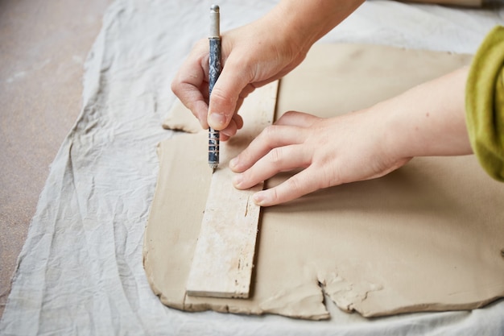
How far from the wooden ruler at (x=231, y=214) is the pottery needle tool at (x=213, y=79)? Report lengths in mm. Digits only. 124
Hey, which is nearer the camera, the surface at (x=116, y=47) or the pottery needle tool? pottery needle tool
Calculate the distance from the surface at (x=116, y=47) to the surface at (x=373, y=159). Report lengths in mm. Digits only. 386
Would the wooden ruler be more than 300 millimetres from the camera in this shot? Yes
